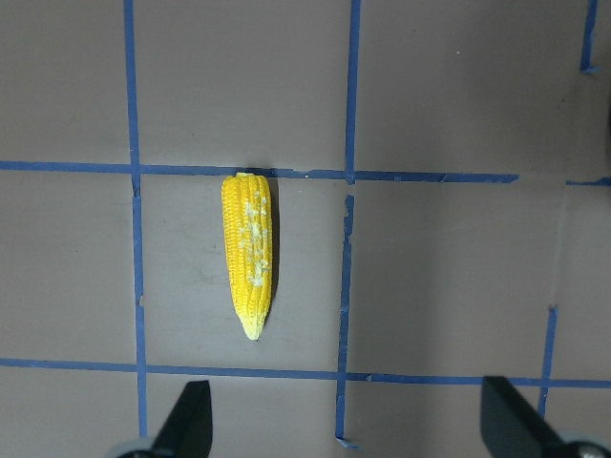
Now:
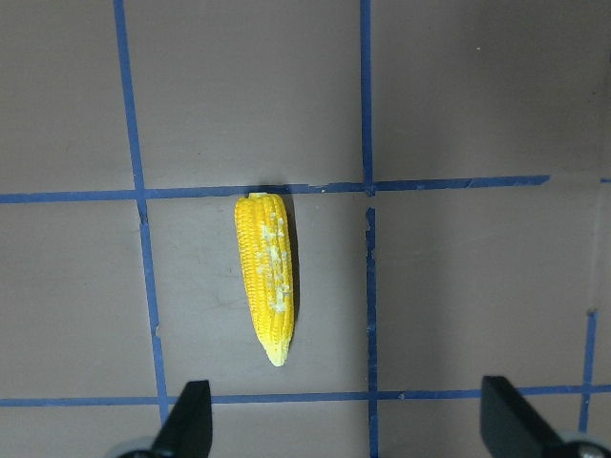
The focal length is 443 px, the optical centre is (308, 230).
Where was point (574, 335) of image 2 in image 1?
[535, 329]
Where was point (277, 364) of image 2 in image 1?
[252, 337]
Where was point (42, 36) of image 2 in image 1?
[55, 15]
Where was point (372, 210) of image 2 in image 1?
[351, 197]
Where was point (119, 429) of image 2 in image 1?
[98, 394]
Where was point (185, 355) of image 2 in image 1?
[166, 325]
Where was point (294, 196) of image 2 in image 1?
[279, 179]
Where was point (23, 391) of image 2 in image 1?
[8, 351]
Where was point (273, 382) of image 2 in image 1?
[248, 356]
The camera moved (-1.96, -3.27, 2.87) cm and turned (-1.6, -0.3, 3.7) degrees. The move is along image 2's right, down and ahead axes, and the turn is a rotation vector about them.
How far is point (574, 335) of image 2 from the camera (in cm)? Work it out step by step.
In image 1: (535, 329)
Lens distortion: small
Without the rotation = (535, 329) rotated by (1.6, 0.3, -3.7) degrees = (542, 301)
Disparity in y = 301 - 335 = -34 px
Pixels from centre = 301 - 230 = 71 px
Depth = (focal length · move down - pixels from centre · move ahead) / disparity = (443 · (-3.27) - 71 · 2.87) / (-34) = (-1448.61 - 203.77) / (-34) = -1652.38 / (-34) = 48.6 cm
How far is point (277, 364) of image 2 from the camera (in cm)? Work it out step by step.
In image 1: (252, 337)
Lens distortion: small
Without the rotation = (252, 337) rotated by (1.6, 0.3, -3.7) degrees = (261, 327)
Disparity in y = 327 - 364 = -37 px
Pixels from centre = 327 - 230 = 97 px
Depth = (focal length · move down - pixels from centre · move ahead) / disparity = (443 · (-3.27) - 97 · 2.87) / (-37) = (-1448.61 - 278.39) / (-37) = -1727 / (-37) = 46.7 cm
